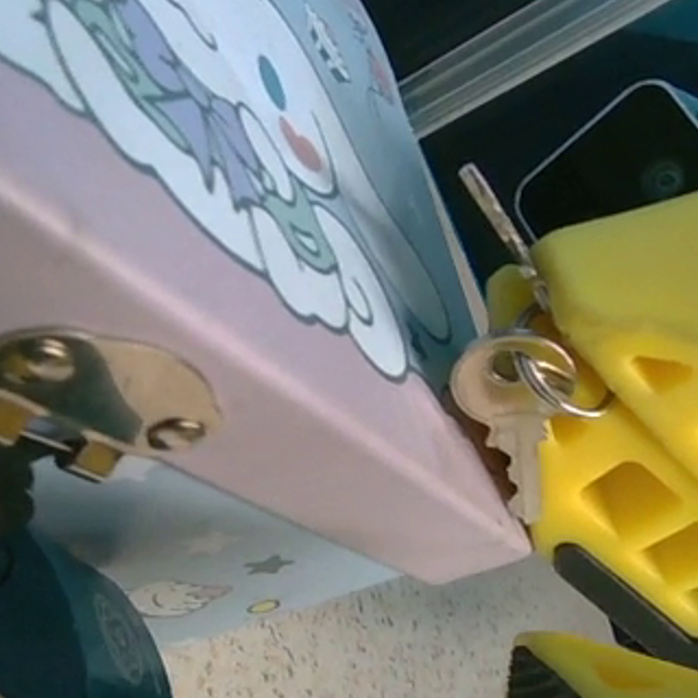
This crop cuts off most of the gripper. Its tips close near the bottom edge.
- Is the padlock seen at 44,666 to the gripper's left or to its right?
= left
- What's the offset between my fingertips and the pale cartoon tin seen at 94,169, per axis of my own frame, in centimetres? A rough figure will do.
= left by 1; up by 6; back by 1
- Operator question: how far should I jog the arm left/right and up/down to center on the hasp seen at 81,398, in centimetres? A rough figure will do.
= left by 1; up by 4
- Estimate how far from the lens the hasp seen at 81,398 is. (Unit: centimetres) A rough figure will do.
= 6
